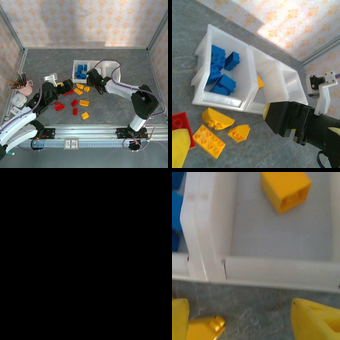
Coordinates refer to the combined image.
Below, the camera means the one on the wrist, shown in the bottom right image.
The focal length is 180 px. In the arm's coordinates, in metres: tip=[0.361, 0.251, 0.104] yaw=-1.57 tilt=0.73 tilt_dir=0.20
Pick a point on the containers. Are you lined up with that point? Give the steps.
Containers: at (205, 223)
Where the gripper would land, going straight down: (255, 298)
Error right in the image ≈ -0.023 m
Error up in the image ≈ 0.049 m
Image right, in the arm's axes = (cos(yaw), sin(yaw)) = (cos(-1.57), sin(-1.57)) = (0.001, -1.000)
Image up, in the arm's axes = (-sin(yaw), cos(yaw)) = (1.000, 0.001)
Move = error right * image right + error up * image up = -0.023 * (0.001, -1.000) + 0.049 * (1.000, 0.001) = (0.049, 0.023) m
Goal = tip + move = (0.361, 0.251) + (0.049, 0.023) = (0.410, 0.274) m
Distance to move = sqrt(0.049^2 + 0.023^2) = 0.054 m
Lined up (within 0.02 m)? 0.054 >= 0.02, so no
